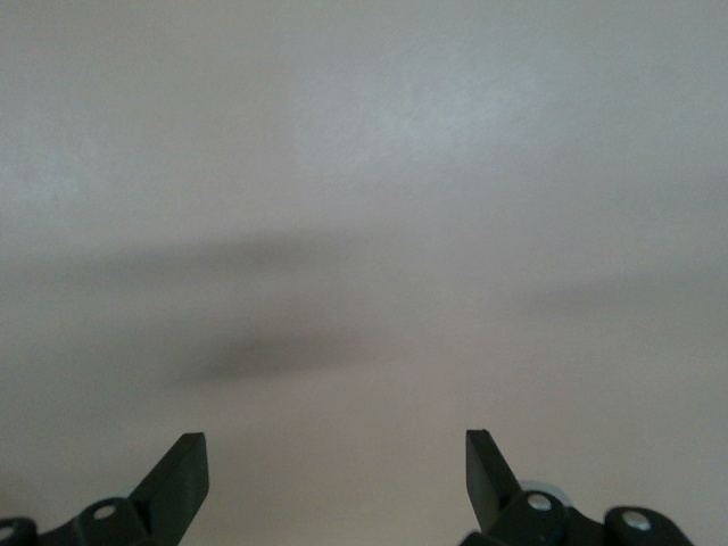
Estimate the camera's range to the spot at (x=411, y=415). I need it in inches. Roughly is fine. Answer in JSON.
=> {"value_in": 16}
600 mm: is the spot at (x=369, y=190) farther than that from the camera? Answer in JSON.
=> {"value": false}
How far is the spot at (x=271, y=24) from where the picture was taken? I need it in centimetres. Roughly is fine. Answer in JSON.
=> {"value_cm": 34}
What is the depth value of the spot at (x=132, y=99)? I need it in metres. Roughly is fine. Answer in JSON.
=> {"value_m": 0.35}
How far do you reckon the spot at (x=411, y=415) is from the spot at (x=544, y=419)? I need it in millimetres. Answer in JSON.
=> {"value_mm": 130}
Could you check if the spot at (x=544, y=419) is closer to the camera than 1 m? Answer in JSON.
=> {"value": true}
